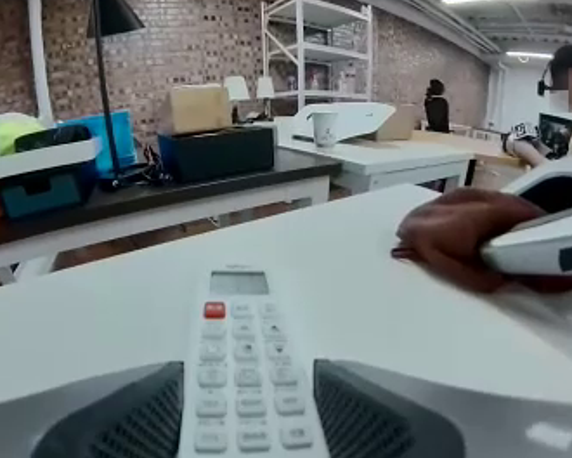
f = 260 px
**Depth of the black lamp at <101, 7> from the viewer?**
approximately 35.3 centimetres

**Looking at this photo, what's the depth of the point at <446, 299>?**
approximately 16.7 centimetres

**Which is nearer in depth, the point at <416, 82> or the point at <56, 196>?**
the point at <56, 196>

